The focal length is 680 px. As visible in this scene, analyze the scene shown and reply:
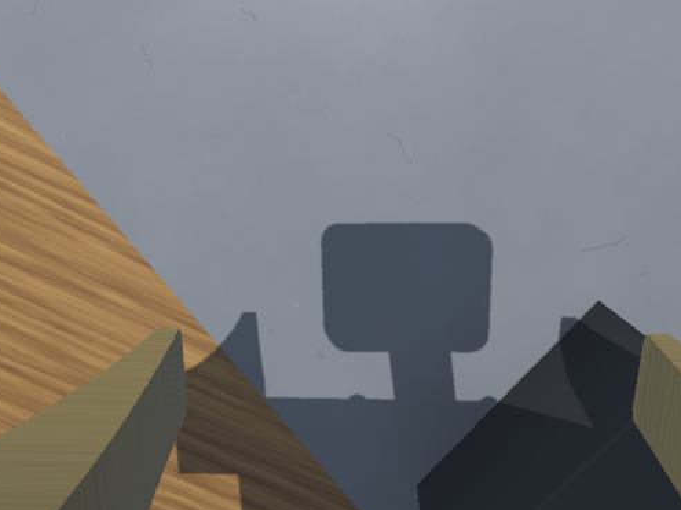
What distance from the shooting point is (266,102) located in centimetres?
17.7

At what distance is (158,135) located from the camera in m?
0.181

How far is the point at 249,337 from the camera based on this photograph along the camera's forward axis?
20.2 centimetres

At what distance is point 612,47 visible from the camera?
0.552 ft

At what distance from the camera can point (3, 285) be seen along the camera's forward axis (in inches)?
7.93

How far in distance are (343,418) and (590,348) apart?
0.077m

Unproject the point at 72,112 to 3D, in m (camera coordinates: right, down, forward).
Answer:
(-0.072, -0.038, 0.180)

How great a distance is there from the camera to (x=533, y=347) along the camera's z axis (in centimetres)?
20.0

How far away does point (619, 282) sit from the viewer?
19.1 centimetres

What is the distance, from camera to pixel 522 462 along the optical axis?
0.179 meters

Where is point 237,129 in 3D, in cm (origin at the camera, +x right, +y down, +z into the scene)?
(-2.7, -3.3, 18.0)

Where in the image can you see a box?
(559, 463)
